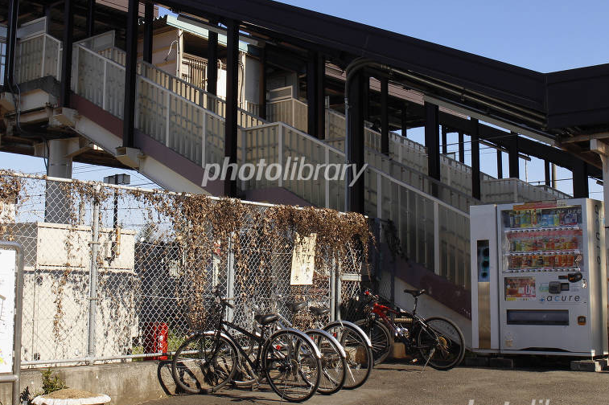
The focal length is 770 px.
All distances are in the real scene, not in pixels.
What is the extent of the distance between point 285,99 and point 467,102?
258 inches

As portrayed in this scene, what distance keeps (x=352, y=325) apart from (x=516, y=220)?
3.01m

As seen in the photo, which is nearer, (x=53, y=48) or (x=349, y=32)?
(x=349, y=32)

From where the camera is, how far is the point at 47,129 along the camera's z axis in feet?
58.6

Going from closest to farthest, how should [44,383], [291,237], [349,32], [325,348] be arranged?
[44,383], [325,348], [291,237], [349,32]

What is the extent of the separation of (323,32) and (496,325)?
218 inches

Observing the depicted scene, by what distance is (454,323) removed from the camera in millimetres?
10393

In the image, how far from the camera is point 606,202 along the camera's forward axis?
10.4 metres

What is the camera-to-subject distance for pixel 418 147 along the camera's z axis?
20716 mm

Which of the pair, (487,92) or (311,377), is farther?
(487,92)

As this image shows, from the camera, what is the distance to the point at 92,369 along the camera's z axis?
7754mm

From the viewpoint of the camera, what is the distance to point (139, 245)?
8574 millimetres

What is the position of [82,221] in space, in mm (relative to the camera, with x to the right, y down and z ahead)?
(-2292, 194, 7875)

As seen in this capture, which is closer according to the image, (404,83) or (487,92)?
(487,92)

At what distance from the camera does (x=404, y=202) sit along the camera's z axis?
42.1ft

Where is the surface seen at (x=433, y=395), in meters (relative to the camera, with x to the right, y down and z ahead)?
(1.35, 2.02, 8.17)

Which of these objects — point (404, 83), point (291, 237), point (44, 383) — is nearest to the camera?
point (44, 383)

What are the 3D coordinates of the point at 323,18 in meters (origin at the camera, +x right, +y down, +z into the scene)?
(0.32, -3.10, 12.77)

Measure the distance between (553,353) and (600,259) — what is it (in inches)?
55.0

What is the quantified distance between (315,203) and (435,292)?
9.70 feet

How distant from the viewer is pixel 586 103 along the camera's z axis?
10259mm

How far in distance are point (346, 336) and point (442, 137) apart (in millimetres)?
17309

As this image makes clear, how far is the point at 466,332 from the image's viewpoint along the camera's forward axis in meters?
11.9
